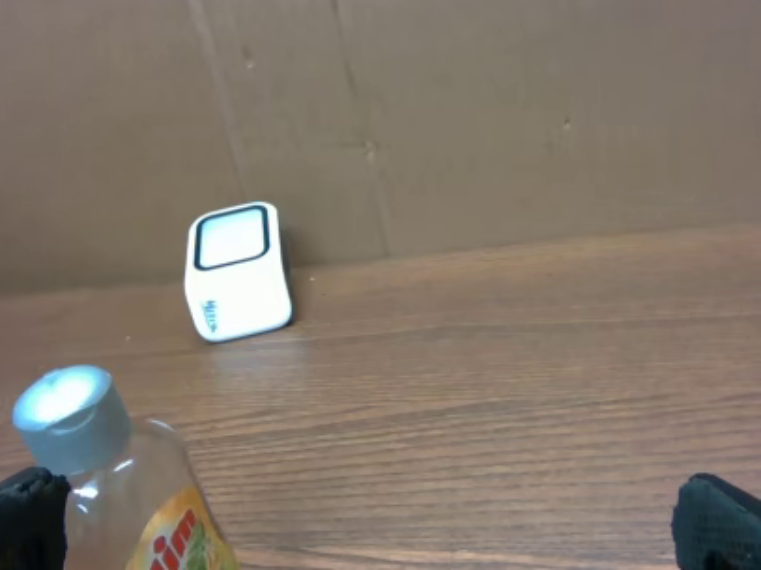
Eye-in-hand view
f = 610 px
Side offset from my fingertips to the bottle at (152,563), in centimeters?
left: 8.1
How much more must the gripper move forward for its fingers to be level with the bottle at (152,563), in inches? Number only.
3.0
